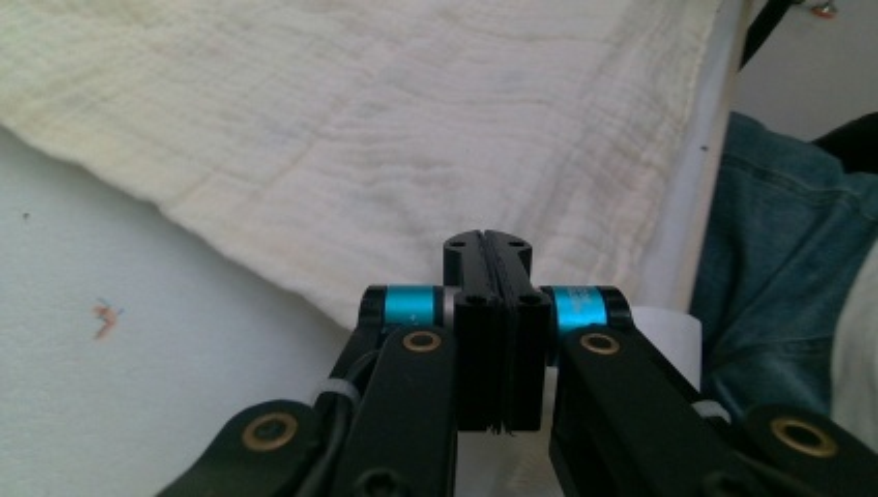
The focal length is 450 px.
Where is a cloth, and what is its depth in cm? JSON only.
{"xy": [363, 125], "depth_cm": 18.2}
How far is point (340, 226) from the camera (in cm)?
15.3
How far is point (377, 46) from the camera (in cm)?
21.2
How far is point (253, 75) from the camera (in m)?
0.196
